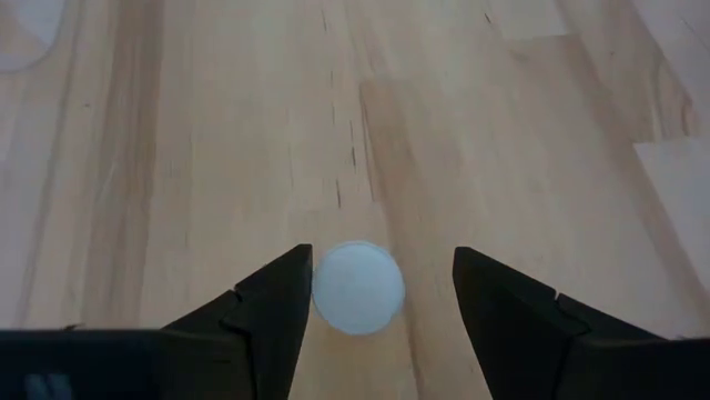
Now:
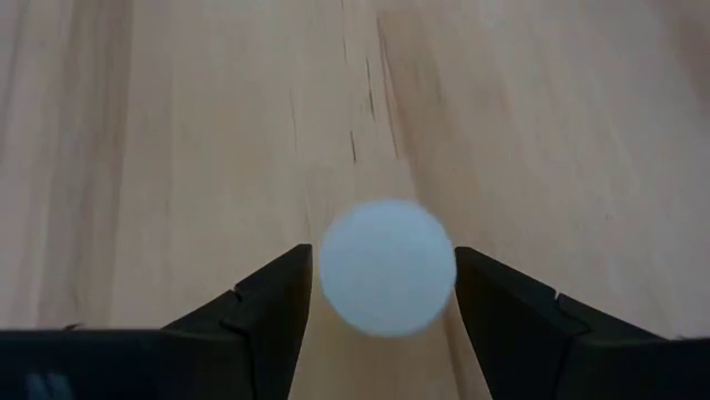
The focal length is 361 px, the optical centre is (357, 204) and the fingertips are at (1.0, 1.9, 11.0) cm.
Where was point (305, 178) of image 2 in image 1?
[299, 218]
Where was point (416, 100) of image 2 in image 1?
[389, 155]
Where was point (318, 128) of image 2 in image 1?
[310, 177]
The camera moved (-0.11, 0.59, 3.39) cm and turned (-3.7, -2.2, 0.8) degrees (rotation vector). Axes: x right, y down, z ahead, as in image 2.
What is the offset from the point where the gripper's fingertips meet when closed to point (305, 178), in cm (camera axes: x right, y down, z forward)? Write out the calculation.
Match in image 1: (299, 218)
Lens distortion: small
With the camera's turn undone = (299, 218) rotated by (3.7, 2.2, -0.8) degrees = (313, 195)
Shift in y = 195 − 178 = 17 px
Pixels from centre = 195 − 204 = -9 px
Depth = (focal length × move down − pixels from centre × move ahead) ÷ shift = (361 × 0.59 − (-9) × 3.39) ÷ 17 = (212.99 − (-30.51)) ÷ 17 = 243.5 ÷ 17 = 14.3 cm
Right of the camera = (x − centre x) × depth ÷ focal length = (305 − 357) × 14.3 ÷ 361 = -2.1 cm
Down from the camera = (y − centre y) × depth ÷ focal length = (178 − 204) × 14.3 ÷ 361 = -1.0 cm
Offset = (right, down, depth) − fingertips = (-2.1, -1.0, 14.3) − (1.0, 1.9, 11.0) = (-3.1, -2.9, 3.3) cm
Would the fingertips close on that exact spot? no
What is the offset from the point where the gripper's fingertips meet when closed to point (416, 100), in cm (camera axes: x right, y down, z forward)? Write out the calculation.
Match in image 1: (389, 155)
Lens distortion: small
With the camera's turn undone = (389, 155) rotated by (3.7, 2.2, -0.8) degrees = (403, 130)
Shift in y = 130 − 100 = 30 px
Pixels from centre = 130 − 204 = -74 px
Depth = (focal length × move down − pixels from centre × move ahead) ÷ shift = (361 × 0.59 − (-74) × 3.39) ÷ 30 = (212.99 − (-250.86)) ÷ 30 = 463.85 ÷ 30 = 15.5 cm
Right of the camera = (x − centre x) × depth ÷ focal length = (416 − 357) × 15.5 ÷ 361 = 2.5 cm
Down from the camera = (y − centre y) × depth ÷ focal length = (100 − 204) × 15.5 ÷ 361 = -4.5 cm
Offset = (right, down, depth) − fingertips = (2.5, -4.5, 15.5) − (1.0, 1.9, 11.0) = (1.5, -6.4, 4.5) cm
Would the fingertips close on that exact spot? no
